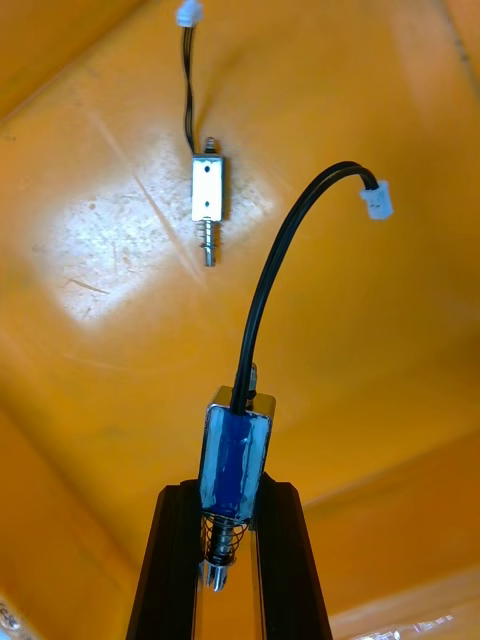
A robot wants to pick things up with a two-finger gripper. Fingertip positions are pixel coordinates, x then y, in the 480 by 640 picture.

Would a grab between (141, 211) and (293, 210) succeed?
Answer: No

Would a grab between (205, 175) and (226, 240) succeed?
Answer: No

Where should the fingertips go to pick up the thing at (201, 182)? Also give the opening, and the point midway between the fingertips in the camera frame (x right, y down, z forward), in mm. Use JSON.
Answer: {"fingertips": [[173, 211], [247, 213]], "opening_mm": 37, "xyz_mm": [-10, -48, 192]}

